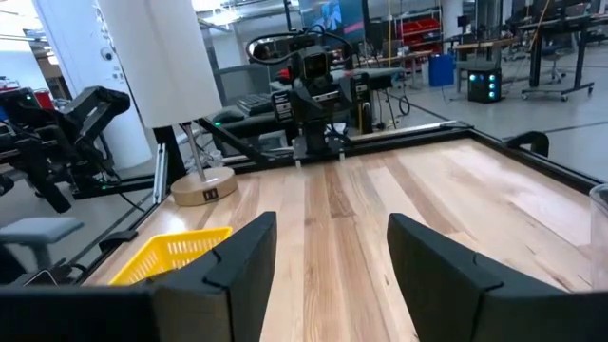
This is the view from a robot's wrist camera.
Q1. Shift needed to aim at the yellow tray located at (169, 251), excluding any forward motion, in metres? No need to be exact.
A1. left by 0.19 m; down by 0.18 m

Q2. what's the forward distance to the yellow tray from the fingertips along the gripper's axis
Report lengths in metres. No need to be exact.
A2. approximately 0.25 m

